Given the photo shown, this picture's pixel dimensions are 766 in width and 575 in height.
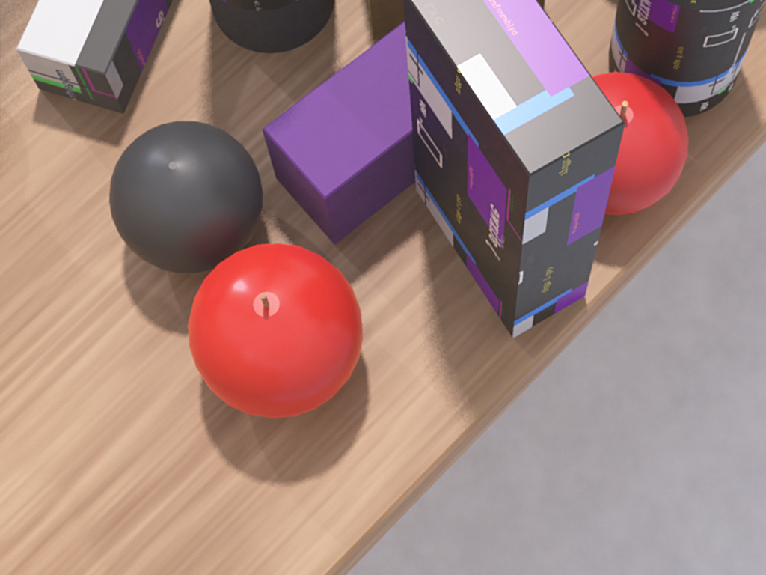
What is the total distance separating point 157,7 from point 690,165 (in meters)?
0.260

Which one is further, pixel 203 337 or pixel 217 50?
pixel 217 50

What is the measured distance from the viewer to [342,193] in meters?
0.650

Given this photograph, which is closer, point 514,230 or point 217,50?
point 514,230

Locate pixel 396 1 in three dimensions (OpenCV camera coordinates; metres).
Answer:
(0.006, -0.130, 0.695)

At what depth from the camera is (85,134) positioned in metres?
0.716

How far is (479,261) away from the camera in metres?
0.651

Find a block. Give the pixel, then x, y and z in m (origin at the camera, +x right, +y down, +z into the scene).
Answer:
(348, 140), at (-0.014, -0.063, 0.649)

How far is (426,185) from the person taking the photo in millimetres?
670

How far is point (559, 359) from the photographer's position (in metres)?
1.605

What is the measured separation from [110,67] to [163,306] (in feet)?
0.361

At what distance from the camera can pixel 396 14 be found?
0.706m

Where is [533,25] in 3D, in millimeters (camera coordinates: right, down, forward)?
(52, -90, 525)

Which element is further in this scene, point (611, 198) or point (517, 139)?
point (611, 198)

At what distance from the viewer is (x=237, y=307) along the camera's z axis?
0.613 meters

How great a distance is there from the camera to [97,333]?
2.239 ft

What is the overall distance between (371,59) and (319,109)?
33 millimetres

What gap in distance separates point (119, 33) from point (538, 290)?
8.84 inches
